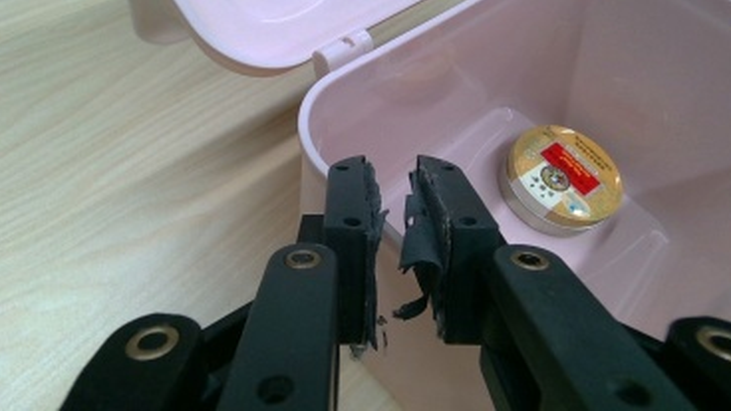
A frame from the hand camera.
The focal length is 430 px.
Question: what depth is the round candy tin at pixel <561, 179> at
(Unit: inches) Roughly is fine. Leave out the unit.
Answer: 10

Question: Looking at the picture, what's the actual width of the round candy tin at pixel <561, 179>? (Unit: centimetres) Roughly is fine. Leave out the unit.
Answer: 7

